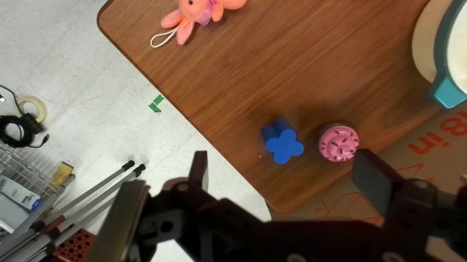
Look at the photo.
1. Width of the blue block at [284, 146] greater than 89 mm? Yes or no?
no
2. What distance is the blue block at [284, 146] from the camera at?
I'd estimate 11.6 in.
